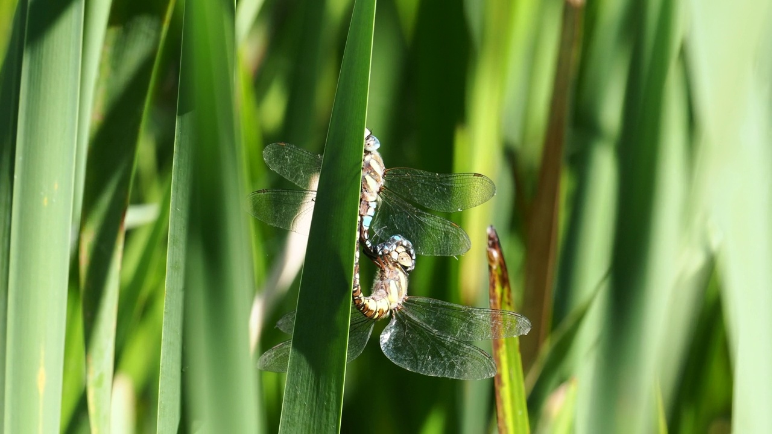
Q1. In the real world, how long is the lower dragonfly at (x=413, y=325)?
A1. 3.0 inches

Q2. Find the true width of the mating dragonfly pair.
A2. 3.6 inches

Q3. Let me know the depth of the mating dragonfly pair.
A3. 8.3 inches

